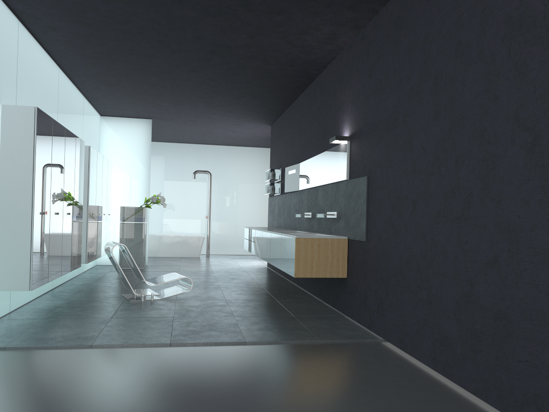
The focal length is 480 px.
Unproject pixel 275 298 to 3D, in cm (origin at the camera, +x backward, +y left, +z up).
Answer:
(-782, -1, -134)

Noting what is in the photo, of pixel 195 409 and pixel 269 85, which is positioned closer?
pixel 195 409

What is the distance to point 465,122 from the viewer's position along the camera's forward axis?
3818mm

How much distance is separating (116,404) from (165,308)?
3378mm

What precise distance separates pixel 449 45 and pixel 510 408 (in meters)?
2.90

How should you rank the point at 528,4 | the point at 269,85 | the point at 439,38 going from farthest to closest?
the point at 269,85
the point at 439,38
the point at 528,4

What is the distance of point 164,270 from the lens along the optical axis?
11.4m

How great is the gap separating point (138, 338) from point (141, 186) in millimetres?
7734

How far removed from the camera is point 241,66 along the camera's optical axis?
7798 millimetres

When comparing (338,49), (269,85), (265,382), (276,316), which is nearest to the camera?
(265,382)

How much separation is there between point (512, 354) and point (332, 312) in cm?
364

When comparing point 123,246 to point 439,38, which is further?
point 123,246

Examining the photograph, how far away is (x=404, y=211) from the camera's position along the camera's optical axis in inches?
191

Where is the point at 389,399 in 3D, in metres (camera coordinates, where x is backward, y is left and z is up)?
(-3.55, -0.86, -1.37)

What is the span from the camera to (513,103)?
326 centimetres

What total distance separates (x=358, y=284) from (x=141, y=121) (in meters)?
8.28

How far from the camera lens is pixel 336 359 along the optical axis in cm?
452

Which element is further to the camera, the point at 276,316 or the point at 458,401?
the point at 276,316

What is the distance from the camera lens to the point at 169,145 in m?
16.1

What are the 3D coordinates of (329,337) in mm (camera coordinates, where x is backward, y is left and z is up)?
(-5317, -615, -1350)

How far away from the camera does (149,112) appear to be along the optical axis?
37.9 ft

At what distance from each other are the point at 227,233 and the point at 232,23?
35.6 feet

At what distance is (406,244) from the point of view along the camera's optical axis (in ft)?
15.7
